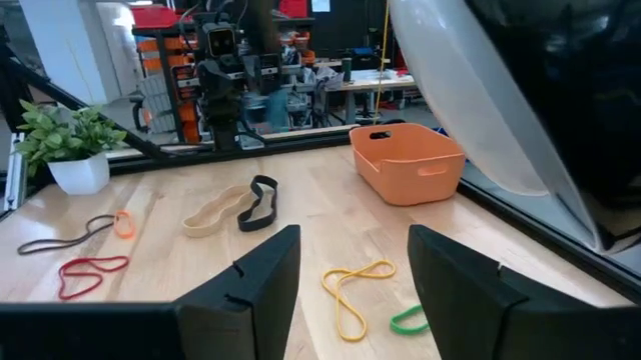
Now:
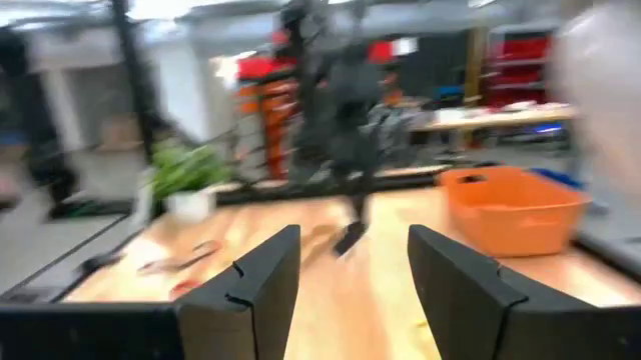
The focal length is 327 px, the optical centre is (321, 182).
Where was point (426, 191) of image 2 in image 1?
[337, 149]
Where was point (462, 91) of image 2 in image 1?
[375, 53]
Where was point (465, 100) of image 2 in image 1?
[377, 62]
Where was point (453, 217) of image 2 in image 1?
[360, 171]
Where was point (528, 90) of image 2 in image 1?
hidden
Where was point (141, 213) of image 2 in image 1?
[15, 186]
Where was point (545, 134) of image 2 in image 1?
hidden
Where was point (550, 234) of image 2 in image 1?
[442, 182]
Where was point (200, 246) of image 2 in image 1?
[96, 219]
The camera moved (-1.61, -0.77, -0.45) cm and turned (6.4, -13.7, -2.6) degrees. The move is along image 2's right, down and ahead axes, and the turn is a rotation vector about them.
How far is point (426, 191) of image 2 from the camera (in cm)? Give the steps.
In image 1: (337, 149)
Lens distortion: small
Without the rotation = (337, 149) rotated by (-6.4, 13.7, 2.6) degrees = (418, 188)
Parallax in x = 418 − 426 = -8 px, too small to triangulate
Depth by eye ≈ 73.0 cm
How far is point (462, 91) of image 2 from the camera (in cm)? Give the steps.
In image 1: (375, 53)
Lens distortion: small
Without the rotation = (375, 53) rotated by (-6.4, 13.7, 2.6) degrees = (462, 91)
Parallax in x = 462 − 462 = 0 px, too small to triangulate
Depth by eye ≈ 356.8 cm
